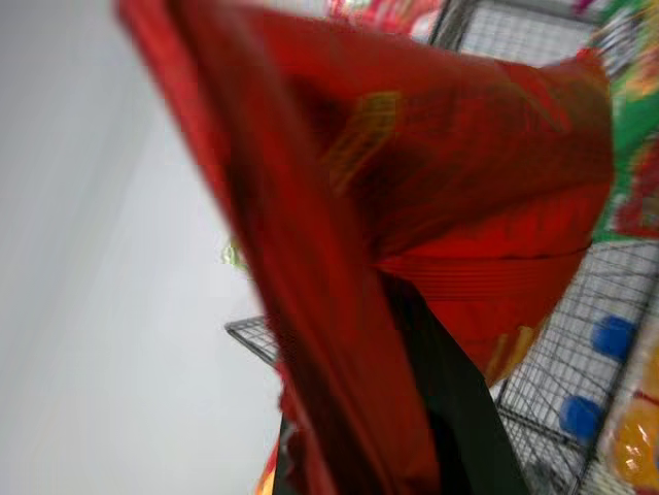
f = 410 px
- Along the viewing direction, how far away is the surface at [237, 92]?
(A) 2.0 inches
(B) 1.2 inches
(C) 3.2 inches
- A
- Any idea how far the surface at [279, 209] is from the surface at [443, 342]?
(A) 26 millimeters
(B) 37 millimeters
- B
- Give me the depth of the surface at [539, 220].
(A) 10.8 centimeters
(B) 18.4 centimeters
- A
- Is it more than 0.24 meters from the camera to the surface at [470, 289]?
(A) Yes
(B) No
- B
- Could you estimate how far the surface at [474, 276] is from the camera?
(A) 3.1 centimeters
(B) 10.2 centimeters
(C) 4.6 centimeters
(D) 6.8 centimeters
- B
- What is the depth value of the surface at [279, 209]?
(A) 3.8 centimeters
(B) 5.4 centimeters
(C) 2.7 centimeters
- B
